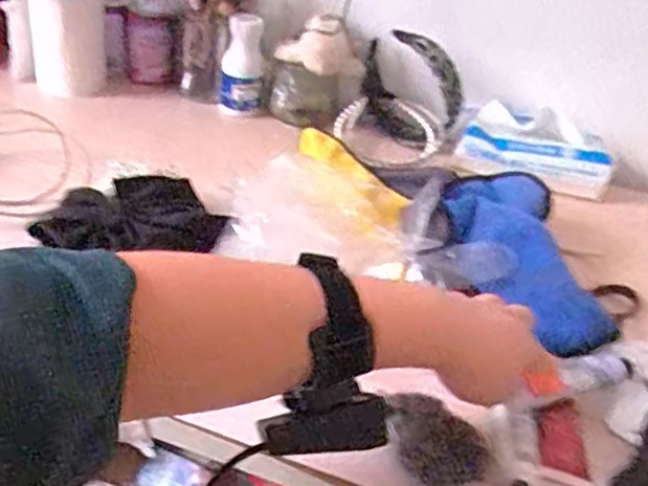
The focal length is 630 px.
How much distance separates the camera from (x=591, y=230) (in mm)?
666

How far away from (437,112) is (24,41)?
54.5 cm

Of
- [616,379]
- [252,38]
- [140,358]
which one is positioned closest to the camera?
[140,358]

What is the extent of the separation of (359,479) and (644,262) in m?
0.41

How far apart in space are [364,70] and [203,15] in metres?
0.21

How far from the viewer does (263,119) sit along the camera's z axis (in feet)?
2.67

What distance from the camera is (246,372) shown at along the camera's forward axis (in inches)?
12.69

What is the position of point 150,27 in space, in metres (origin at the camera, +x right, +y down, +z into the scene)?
(-0.222, -0.275, 0.796)

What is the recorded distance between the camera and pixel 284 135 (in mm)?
809

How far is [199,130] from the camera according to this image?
808 millimetres

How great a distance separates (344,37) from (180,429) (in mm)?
510

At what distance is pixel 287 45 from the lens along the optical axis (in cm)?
76.5

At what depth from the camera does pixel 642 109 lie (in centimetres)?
87.4

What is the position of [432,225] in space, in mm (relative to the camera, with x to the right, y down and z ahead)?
(101, -16, 609)

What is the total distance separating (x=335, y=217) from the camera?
576 millimetres

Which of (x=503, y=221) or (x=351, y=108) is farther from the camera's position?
(x=351, y=108)

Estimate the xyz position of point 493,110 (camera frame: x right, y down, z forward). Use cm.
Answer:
(19.9, -15.6, 77.2)

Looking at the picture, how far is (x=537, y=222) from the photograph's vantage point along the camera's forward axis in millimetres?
574

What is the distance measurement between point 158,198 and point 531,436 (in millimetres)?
352

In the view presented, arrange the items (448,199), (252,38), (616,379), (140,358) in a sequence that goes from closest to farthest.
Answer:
(140,358) < (616,379) < (448,199) < (252,38)

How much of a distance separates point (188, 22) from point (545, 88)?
490 millimetres

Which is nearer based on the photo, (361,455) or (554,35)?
(361,455)
